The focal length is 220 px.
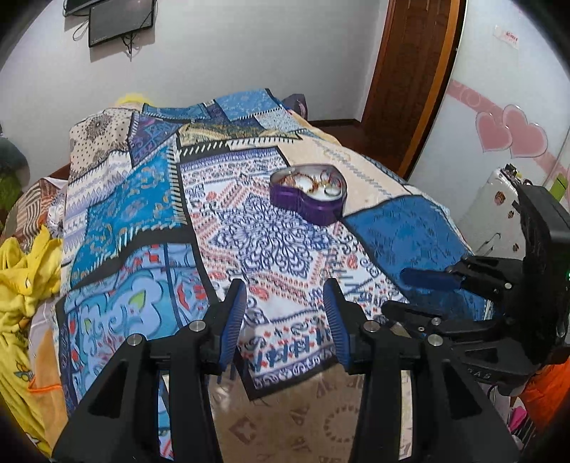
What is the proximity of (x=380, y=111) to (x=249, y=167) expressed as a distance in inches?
78.28

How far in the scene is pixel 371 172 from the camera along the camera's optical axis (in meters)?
0.35

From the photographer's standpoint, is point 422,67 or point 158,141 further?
point 422,67

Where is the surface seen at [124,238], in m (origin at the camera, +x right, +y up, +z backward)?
(-0.172, -0.010, -0.188)

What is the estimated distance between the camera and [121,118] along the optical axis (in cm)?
40.5

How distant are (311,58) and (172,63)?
3.406 feet

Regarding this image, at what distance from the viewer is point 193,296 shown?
0.492ft

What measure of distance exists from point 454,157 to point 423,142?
211 millimetres

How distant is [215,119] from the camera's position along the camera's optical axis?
0.65m

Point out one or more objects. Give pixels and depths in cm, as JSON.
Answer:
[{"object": "purple heart-shaped tin", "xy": [309, 199], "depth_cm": 23.9}, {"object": "patchwork bedspread", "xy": [149, 213], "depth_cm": 22.7}, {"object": "wooden door", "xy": [409, 71], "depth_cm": 126.3}]

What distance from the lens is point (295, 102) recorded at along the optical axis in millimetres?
1337

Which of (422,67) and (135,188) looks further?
(422,67)

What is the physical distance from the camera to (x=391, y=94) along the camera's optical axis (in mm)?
1536

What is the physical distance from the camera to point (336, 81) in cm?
159.7

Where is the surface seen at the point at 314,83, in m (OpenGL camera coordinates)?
(0.243, 1.212, -1.521)

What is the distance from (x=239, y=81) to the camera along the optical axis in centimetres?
122.3

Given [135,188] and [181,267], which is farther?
[135,188]

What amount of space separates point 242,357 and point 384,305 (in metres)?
0.12
